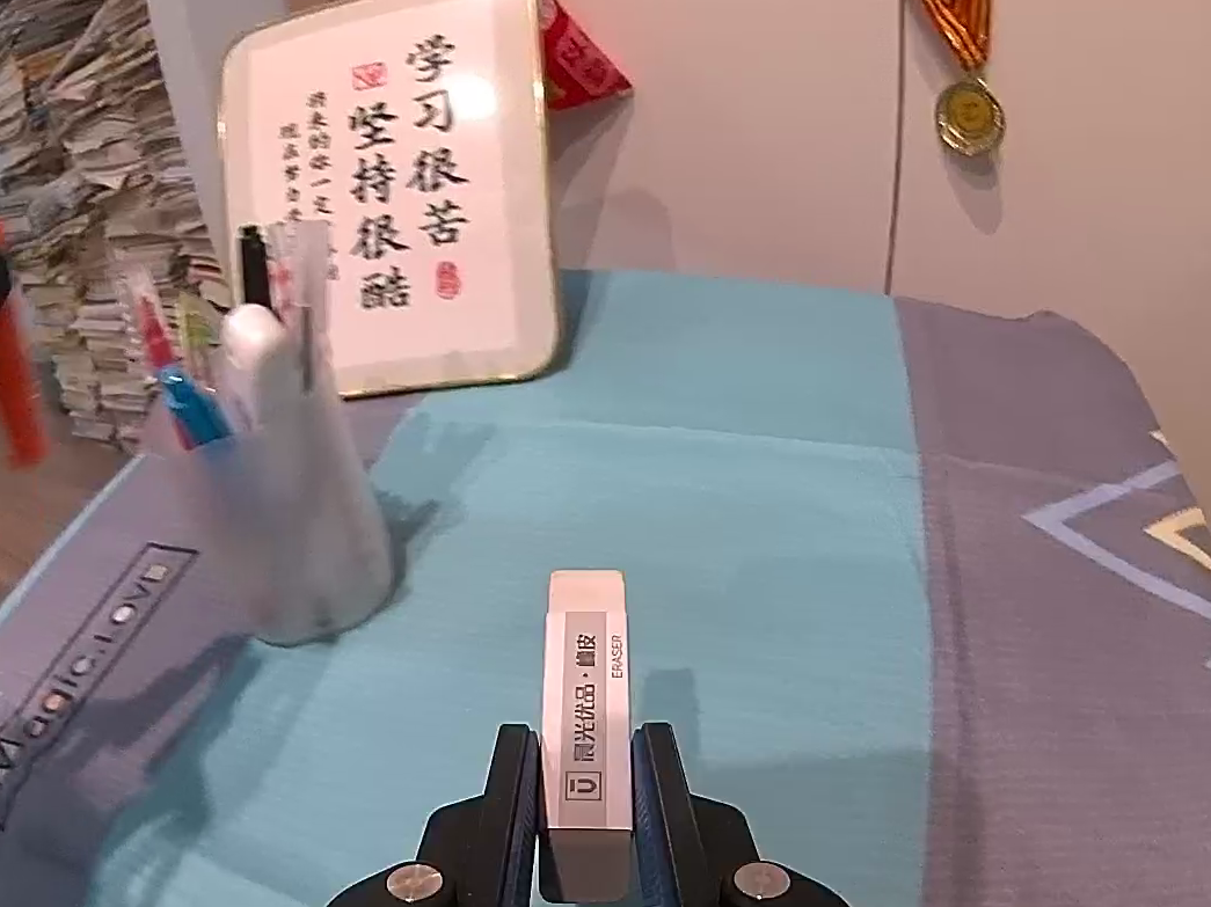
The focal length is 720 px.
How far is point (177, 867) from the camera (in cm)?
19.1
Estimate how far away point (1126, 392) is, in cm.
32.7
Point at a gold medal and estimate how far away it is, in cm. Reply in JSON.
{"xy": [971, 122], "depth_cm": 42.0}
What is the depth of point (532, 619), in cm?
25.7
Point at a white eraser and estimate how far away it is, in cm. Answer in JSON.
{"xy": [585, 629], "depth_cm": 13.7}
